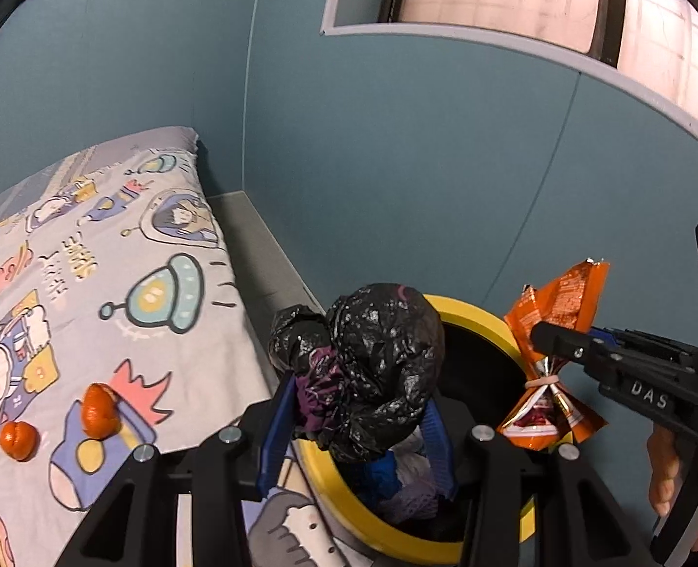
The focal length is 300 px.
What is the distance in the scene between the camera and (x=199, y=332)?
0.329 meters

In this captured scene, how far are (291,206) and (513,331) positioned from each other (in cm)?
98.5

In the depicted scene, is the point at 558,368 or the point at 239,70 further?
the point at 239,70

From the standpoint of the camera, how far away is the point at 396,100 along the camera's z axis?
19.49 inches

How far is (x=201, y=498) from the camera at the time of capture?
4.9 centimetres

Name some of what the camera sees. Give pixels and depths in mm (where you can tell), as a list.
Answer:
- crumpled black plastic bag (374, 356): 106 mm
- yellow-rimmed bin (472, 315): 325 mm
- orange snack wrapper (565, 303): 158 mm
- cartoon space sheet (86, 288)
- window (550, 9)

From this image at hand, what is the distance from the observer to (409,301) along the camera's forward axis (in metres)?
0.116

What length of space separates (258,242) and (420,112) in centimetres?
98.6

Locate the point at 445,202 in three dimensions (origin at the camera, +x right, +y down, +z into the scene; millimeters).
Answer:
(161, -138, 475)

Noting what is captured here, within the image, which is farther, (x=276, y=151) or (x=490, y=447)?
(x=276, y=151)

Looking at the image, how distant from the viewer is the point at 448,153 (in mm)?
439

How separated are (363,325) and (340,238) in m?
0.709

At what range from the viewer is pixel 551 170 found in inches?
11.78

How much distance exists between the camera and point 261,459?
0.221ft

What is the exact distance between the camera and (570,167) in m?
0.274

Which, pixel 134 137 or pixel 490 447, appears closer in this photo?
pixel 490 447

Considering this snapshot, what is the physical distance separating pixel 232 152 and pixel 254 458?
5.568 feet

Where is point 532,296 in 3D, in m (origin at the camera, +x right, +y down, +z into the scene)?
(0.125, 0.007, 0.178)
